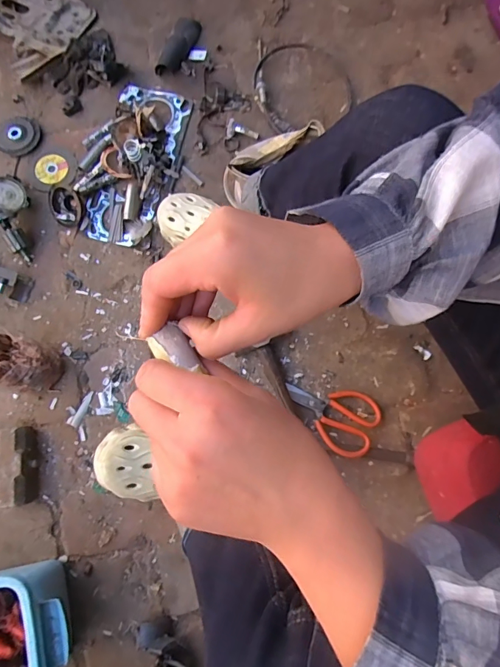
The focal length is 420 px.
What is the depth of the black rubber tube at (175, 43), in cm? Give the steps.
Opposite edges: (193, 19), (160, 75)
Real size ~ 13.4 cm
Size in pixels = sqrt((193 - 160)**2 + (75 - 19)**2) = 65 px
Distance = focal length * real size / size in pixels = 420 * 13.4 / 65 = 86.6 cm
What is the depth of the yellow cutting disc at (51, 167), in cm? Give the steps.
Opposite edges: (27, 169), (77, 169)
Real size ~ 9.9 cm
Size in pixels = 77 - 27 = 50 px
Distance = focal length * real size / size in pixels = 420 * 9.9 / 50 = 83.2 cm
